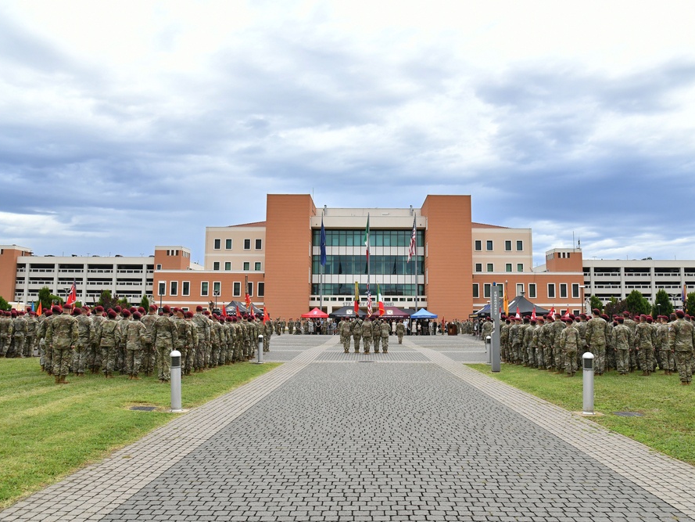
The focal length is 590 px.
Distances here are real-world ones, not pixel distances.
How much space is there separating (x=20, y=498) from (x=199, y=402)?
6377 millimetres

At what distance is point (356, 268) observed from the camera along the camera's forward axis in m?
78.0

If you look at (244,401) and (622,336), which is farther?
(622,336)

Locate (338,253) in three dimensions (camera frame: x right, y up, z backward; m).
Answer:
(-1.24, 0.93, -78.89)

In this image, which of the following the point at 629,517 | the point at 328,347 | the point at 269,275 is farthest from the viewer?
the point at 269,275

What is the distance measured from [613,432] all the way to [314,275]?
70.4m

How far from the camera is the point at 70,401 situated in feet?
35.7

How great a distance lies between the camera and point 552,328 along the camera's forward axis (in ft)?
62.1

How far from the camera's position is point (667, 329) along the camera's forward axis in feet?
55.4

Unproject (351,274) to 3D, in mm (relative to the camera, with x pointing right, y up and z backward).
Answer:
(520, -1753, -77811)

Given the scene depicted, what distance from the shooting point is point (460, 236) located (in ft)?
248

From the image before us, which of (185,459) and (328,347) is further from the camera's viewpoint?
(328,347)

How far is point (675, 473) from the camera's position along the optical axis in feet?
20.9

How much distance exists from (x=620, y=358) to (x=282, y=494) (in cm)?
1415

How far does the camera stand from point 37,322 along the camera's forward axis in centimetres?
2146

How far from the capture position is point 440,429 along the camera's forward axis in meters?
8.82

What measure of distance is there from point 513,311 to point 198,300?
1971 inches

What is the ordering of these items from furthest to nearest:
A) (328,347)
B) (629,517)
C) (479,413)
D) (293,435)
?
(328,347) > (479,413) > (293,435) > (629,517)

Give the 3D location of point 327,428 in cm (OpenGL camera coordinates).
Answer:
(-30, -250, -886)

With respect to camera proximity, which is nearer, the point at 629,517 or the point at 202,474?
the point at 629,517

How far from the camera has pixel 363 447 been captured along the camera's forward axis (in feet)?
24.8

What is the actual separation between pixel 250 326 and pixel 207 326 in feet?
20.1

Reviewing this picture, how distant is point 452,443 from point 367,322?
21014mm
